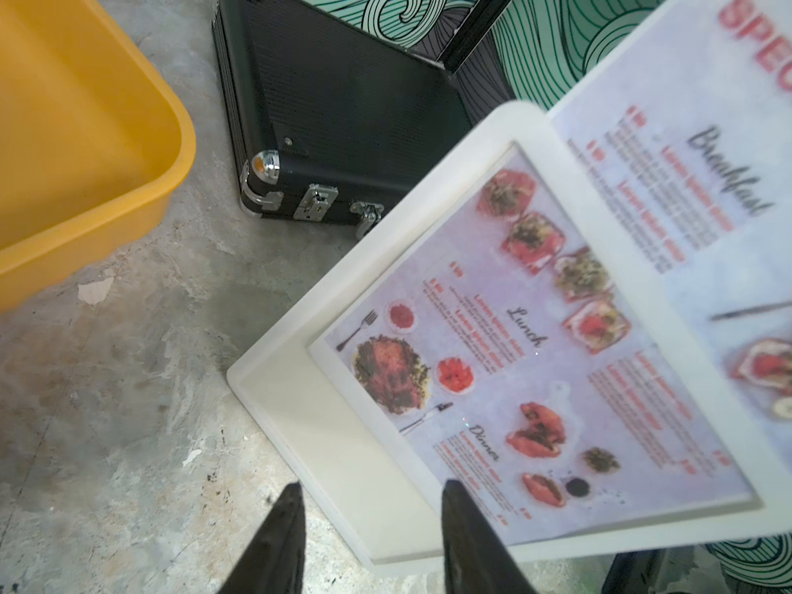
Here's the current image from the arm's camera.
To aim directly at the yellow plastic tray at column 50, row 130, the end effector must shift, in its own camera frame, up.
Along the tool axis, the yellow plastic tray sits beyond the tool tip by 18.6 cm.
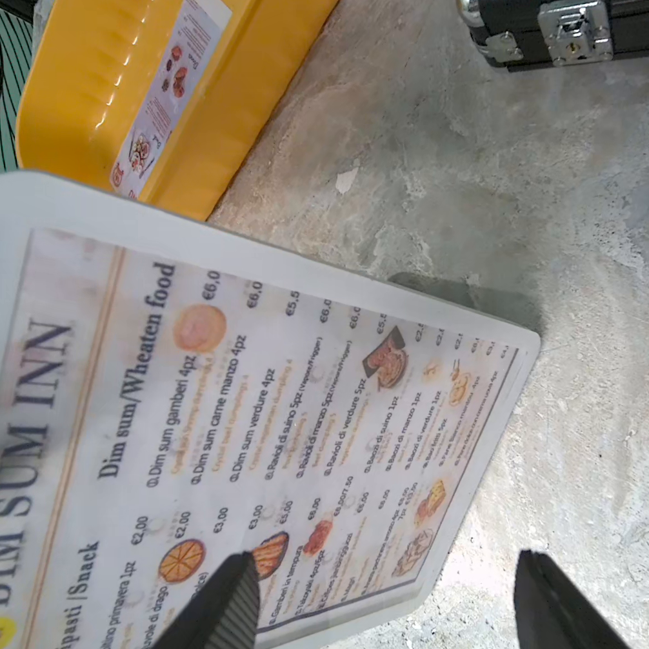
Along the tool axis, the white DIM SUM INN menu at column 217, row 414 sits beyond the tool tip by 4.9 cm.
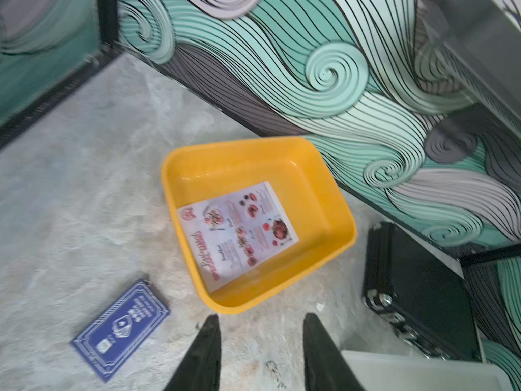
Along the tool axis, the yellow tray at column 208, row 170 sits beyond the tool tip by 34.9 cm.
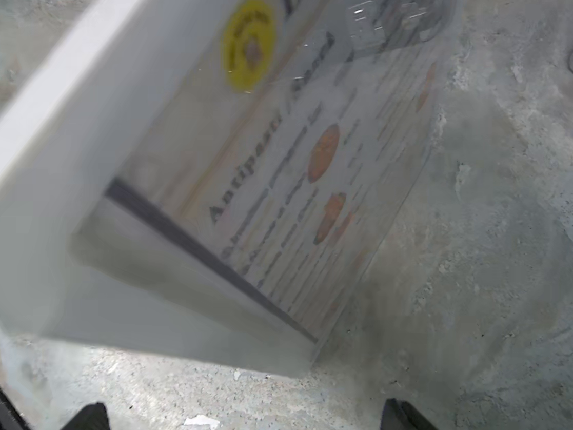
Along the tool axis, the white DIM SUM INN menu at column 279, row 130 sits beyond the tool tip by 3.0 cm.
